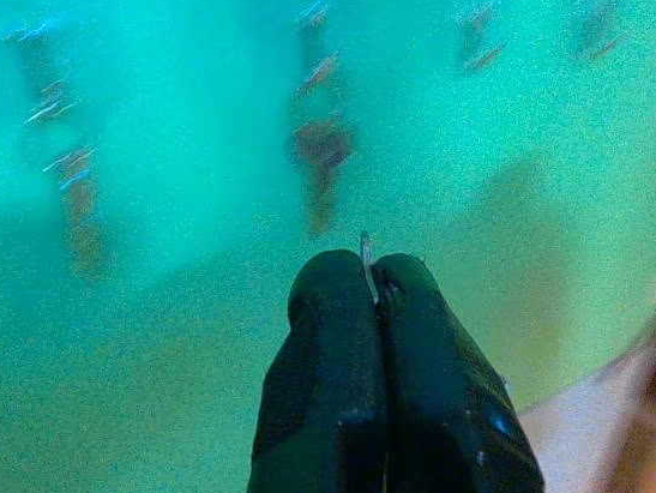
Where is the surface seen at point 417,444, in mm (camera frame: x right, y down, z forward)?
(11, 25, 62)

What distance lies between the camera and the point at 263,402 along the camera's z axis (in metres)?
0.063

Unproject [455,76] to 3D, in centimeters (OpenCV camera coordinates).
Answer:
(6.4, -8.5, 24.1)

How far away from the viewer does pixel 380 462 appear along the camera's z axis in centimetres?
6.2

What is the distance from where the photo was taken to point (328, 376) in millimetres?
61

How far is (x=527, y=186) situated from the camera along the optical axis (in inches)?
12.08

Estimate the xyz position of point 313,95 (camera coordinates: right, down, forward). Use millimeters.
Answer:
(-6, -65, 208)

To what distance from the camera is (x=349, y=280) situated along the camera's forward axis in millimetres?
80

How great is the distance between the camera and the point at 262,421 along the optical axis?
0.202ft

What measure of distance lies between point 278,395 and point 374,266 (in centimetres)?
3.8

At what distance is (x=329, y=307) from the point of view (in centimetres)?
7.2

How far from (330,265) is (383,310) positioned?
1.4cm

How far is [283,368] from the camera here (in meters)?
0.065

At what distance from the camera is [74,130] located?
16.4 cm
